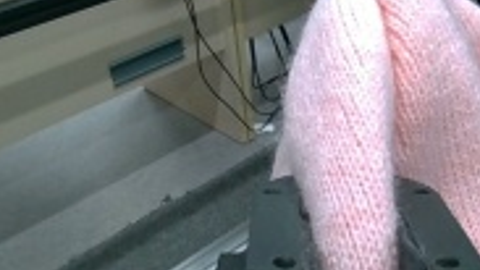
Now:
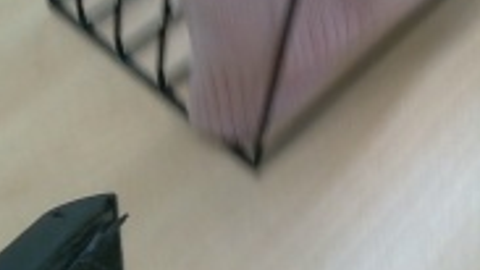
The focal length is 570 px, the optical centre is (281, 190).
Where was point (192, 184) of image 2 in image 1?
out of view
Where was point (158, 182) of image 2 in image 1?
out of view
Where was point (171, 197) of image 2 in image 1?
out of view
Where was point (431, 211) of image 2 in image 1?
out of view
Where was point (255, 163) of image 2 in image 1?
out of view
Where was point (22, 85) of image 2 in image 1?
out of view
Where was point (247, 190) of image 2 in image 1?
out of view
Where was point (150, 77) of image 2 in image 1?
out of view
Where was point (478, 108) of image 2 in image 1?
out of view
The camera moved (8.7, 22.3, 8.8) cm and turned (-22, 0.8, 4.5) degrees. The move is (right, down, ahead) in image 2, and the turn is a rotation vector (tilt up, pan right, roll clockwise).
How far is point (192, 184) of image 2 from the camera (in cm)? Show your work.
In image 1: out of view, so can't triangulate
Estimated depth ≈ 23.5 cm
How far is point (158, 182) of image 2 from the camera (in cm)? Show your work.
In image 1: out of view, so can't triangulate
Estimated depth ≈ 23.7 cm
